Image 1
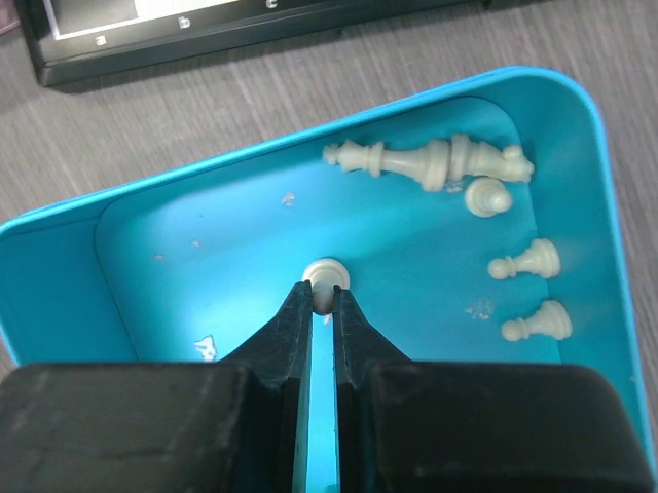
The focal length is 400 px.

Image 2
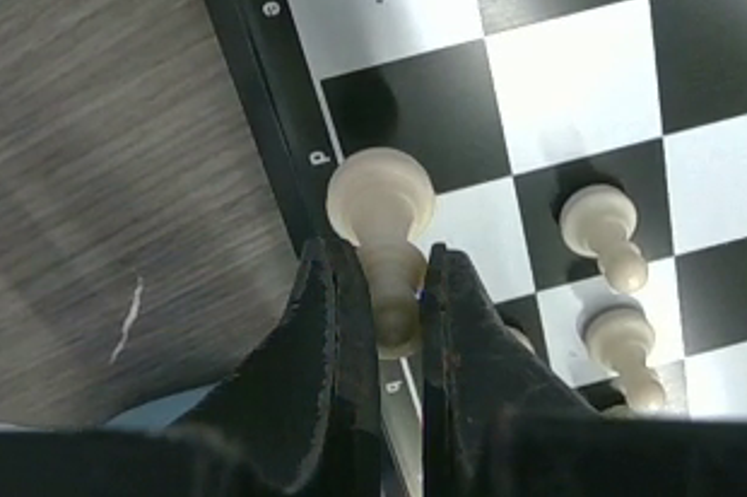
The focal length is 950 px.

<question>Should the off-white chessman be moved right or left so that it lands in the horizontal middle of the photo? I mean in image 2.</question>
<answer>Left</answer>
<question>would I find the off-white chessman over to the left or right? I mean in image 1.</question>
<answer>Right</answer>
